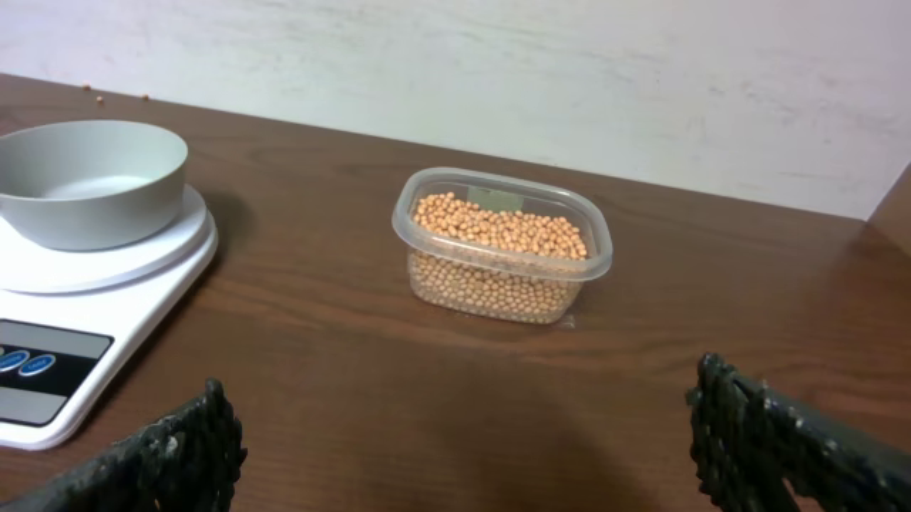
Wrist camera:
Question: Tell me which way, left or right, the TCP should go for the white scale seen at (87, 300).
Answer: left

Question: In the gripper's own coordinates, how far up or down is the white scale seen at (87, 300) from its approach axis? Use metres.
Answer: down: 0.072 metres

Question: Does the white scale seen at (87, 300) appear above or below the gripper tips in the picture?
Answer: above

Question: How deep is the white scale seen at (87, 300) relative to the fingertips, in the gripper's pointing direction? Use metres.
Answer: 0.171 metres

